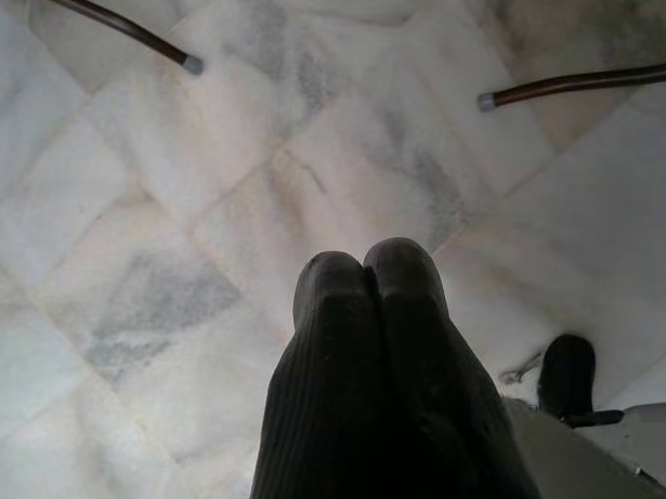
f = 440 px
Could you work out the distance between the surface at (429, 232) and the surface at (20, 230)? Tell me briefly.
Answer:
Close to 25.7 inches.
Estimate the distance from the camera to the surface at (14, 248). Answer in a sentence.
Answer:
The depth is 27.8 inches.
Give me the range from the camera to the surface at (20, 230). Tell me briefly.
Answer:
Roughly 27.9 inches from the viewpoint.
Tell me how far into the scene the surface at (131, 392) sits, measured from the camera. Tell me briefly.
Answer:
Approximately 26.7 inches.
